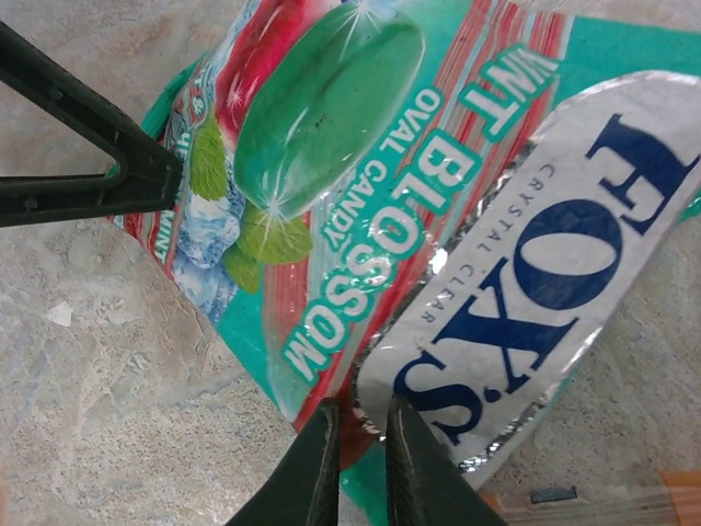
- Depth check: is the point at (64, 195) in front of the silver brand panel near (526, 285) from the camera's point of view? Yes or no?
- No
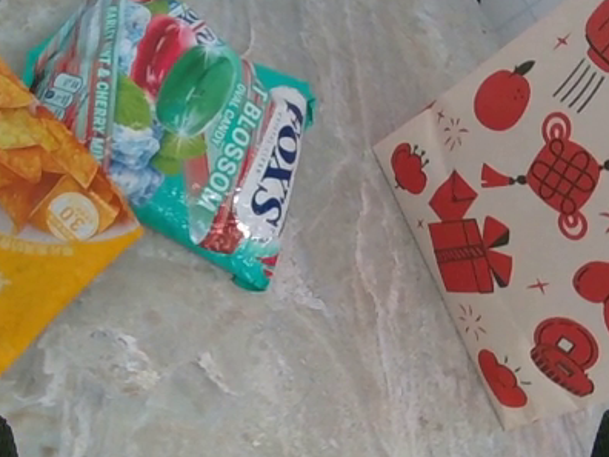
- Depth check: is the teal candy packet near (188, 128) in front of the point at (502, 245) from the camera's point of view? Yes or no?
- Yes
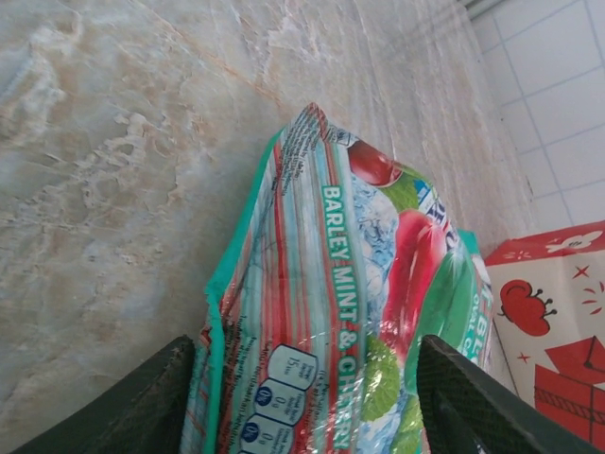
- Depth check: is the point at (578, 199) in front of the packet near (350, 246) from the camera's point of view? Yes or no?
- No
